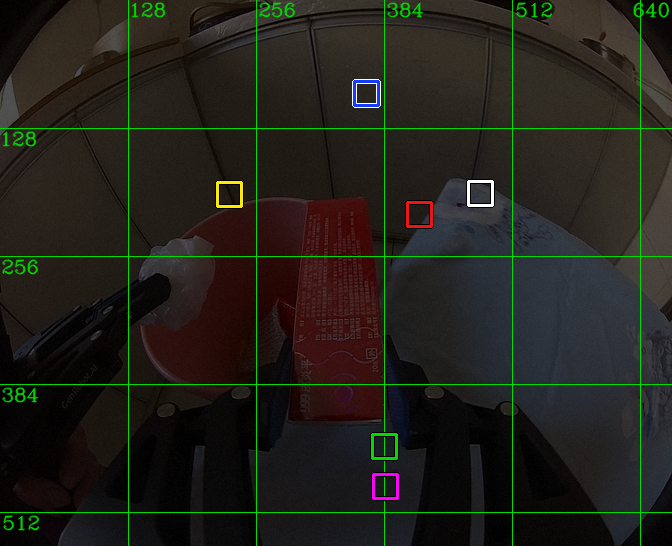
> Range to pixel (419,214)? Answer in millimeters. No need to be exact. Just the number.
736
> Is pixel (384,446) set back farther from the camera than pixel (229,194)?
No.
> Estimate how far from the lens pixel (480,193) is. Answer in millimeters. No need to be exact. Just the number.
253
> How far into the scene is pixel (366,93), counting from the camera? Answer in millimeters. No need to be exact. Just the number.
487
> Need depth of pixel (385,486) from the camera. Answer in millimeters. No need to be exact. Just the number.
117
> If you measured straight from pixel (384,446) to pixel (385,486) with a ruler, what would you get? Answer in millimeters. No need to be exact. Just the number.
28
